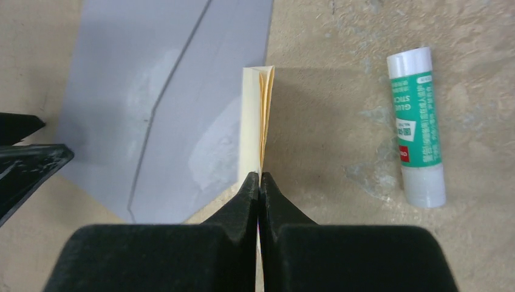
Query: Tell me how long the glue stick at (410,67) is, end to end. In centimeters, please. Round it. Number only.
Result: 8
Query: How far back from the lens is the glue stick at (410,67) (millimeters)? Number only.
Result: 129
